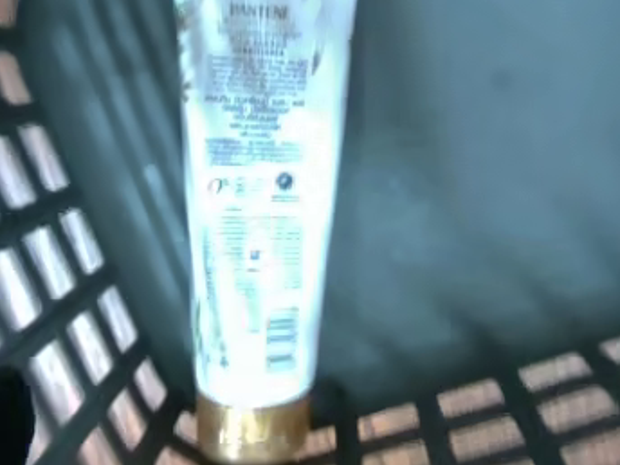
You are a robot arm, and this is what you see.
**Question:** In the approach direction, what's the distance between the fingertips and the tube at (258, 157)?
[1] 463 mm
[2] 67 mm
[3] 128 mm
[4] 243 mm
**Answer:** 3

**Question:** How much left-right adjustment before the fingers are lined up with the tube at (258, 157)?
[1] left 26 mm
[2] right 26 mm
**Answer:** 1

